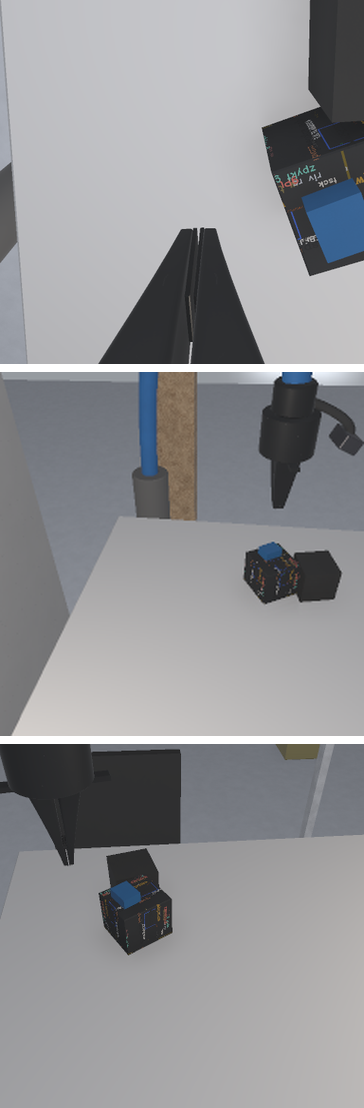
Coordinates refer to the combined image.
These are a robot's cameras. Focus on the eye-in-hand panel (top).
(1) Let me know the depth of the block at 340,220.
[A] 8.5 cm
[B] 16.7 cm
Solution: [B]
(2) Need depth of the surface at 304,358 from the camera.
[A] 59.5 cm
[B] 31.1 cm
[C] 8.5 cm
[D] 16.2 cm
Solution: [B]
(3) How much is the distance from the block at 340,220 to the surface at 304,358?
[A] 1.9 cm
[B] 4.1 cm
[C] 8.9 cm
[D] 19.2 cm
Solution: [D]
